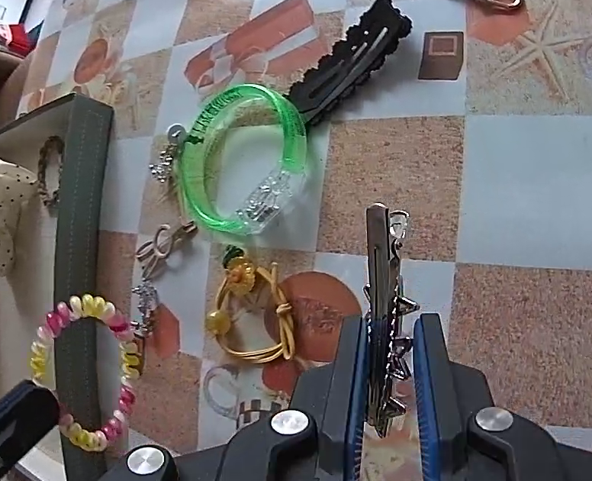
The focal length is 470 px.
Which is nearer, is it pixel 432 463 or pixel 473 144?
pixel 432 463

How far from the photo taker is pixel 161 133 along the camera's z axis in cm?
29.0

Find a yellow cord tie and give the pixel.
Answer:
(255,310)

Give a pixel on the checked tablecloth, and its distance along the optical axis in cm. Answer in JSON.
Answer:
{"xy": [535, 180], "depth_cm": 16.9}

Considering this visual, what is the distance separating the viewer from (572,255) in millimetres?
158

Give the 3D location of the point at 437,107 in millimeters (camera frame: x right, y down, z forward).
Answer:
(61, -59, 194)

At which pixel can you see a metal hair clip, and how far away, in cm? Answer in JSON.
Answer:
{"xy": [384, 288], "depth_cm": 12.4}

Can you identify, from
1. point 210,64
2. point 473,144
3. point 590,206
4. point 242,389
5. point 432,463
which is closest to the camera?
point 432,463

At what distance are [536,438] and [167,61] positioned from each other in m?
0.305

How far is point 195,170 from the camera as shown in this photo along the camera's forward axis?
0.257 m

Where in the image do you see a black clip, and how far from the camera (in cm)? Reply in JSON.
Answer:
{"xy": [349, 66], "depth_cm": 21.2}

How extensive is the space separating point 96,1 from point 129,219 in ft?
0.764

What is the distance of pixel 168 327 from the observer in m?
0.267

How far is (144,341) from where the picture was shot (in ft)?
0.911

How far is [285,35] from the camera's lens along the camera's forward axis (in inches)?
9.62

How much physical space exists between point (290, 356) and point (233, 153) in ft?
0.365

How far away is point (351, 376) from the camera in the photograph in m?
0.097

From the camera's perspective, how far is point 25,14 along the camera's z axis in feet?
6.128

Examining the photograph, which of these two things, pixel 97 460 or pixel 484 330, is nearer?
pixel 484 330

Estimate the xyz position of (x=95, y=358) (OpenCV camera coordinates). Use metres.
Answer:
(-0.144, 0.083, 0.304)

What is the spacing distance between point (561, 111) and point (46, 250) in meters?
0.368
